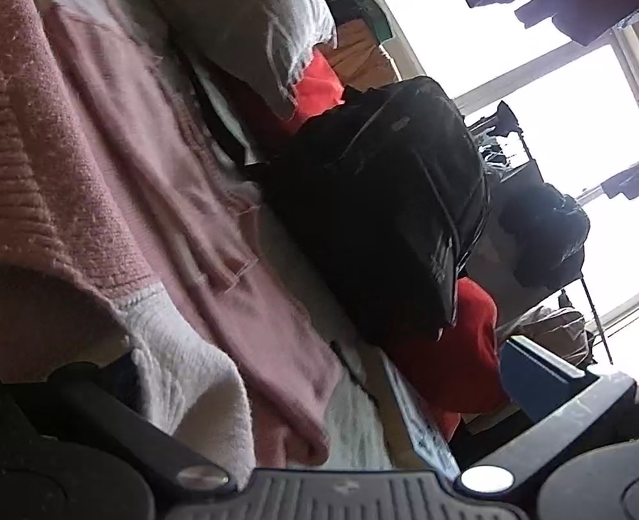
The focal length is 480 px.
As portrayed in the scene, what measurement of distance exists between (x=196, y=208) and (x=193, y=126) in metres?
0.142

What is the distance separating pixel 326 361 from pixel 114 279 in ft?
1.094

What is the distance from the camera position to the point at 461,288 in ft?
3.055

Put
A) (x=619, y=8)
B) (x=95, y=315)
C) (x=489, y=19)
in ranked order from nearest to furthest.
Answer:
(x=95, y=315), (x=619, y=8), (x=489, y=19)

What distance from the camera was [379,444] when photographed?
55.2 centimetres

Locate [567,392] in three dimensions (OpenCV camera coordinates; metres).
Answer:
(0.052, 0.029, 0.091)

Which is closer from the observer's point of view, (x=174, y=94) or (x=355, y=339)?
(x=174, y=94)

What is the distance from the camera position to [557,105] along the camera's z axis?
239.3 centimetres

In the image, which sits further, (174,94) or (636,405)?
(174,94)

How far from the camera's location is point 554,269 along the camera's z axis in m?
1.725

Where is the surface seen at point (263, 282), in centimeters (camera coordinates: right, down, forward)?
(-4.7, 1.9, 40.6)

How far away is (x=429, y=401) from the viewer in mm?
933

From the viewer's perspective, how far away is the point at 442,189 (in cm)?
67.7

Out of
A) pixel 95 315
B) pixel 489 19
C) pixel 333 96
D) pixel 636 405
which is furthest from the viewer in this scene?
pixel 489 19

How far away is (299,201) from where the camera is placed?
61.8 cm

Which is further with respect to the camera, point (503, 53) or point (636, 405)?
point (503, 53)

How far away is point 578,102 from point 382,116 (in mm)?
2322

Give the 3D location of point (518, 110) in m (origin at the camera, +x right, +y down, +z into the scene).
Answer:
(1.095, -0.816, 2.432)

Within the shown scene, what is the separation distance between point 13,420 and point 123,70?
0.321 metres

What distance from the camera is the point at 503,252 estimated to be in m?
1.836

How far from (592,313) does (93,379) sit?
2.460 metres

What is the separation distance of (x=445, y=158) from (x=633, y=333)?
97.24 inches

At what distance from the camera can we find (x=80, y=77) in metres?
0.266
